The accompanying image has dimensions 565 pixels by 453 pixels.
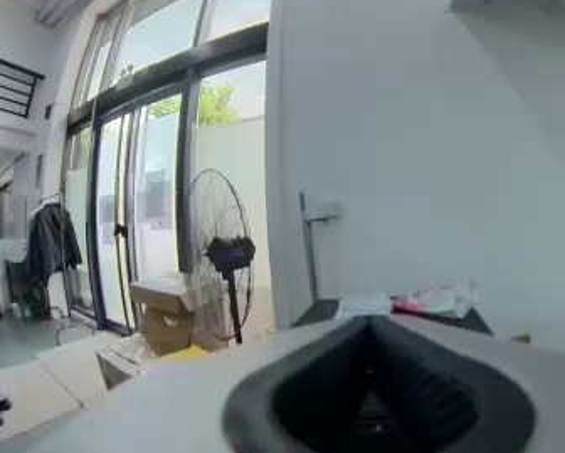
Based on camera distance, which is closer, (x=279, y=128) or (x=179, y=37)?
(x=279, y=128)

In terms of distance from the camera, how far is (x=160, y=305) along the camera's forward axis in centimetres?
151.2

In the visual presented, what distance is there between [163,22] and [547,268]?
3.807m

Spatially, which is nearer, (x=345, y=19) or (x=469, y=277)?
(x=469, y=277)

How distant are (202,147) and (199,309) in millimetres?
1185

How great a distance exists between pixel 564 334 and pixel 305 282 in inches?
57.08

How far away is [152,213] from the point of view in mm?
2190

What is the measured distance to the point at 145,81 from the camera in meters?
2.139

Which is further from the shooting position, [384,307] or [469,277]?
[469,277]

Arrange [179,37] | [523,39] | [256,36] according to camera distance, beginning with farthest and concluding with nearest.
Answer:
[179,37] > [256,36] > [523,39]

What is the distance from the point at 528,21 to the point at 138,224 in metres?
3.240

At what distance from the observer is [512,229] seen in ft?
2.908

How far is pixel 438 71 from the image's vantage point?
968 millimetres

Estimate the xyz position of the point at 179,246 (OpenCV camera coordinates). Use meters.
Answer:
(-0.805, 0.163, 2.027)

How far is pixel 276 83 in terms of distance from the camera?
134.3 cm

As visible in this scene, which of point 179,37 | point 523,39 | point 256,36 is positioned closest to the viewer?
point 523,39

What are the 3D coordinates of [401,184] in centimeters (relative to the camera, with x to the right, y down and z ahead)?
(55.8, -19.6, 110.4)

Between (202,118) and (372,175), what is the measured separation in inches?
59.19

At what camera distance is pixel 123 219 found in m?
2.320

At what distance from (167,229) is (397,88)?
1975 mm

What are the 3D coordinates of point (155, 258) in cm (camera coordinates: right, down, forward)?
(-109.1, 28.3, 221.2)

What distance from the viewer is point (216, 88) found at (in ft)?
6.344

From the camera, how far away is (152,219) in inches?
86.33
